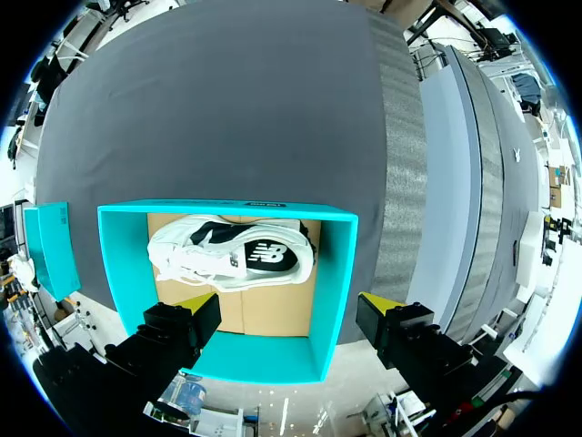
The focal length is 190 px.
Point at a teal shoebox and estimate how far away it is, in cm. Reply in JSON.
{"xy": [233, 357], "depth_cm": 29.8}
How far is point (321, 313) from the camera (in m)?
0.303
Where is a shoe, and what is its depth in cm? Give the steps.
Location: (198, 249)
Opposite edges: (228, 292), (231, 223)
Span in pixels = sqrt((231 - 228)^2 + (292 - 223)^2) = 69 px
True span: about 9.8 cm
Depth = focal length * true span / span in pixels = 190 * 9.8 / 69 = 27.0 cm
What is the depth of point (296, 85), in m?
0.303
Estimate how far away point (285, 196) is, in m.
0.336
